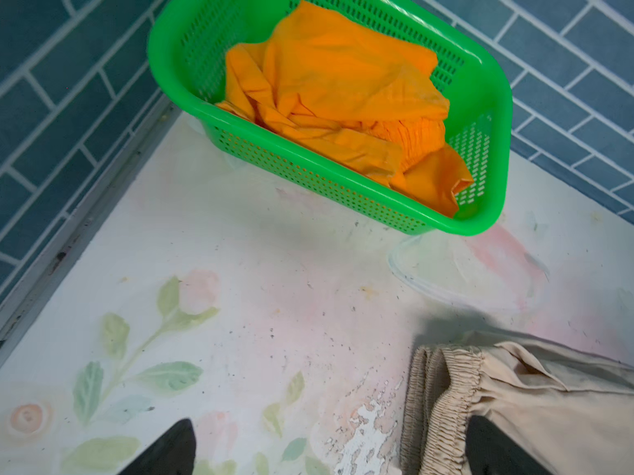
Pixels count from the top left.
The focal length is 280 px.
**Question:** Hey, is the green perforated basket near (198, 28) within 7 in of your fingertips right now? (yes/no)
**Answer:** no

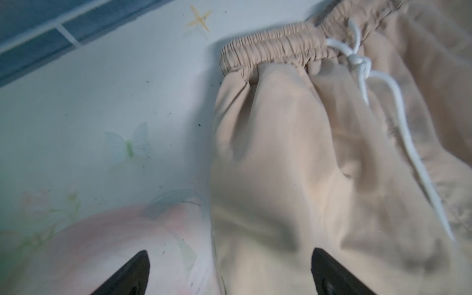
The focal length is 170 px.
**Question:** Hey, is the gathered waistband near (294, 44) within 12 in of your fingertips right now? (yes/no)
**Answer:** yes

